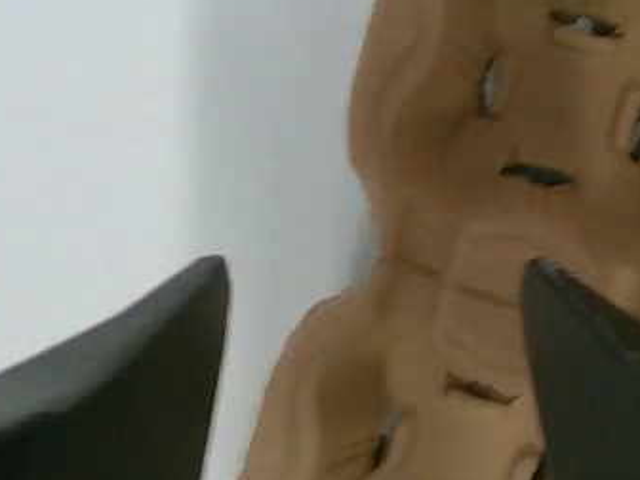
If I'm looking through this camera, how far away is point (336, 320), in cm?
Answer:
approximately 18.5 cm
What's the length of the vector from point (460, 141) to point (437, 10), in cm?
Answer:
approximately 3.6 cm
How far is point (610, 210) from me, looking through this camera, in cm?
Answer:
approximately 18.3 cm
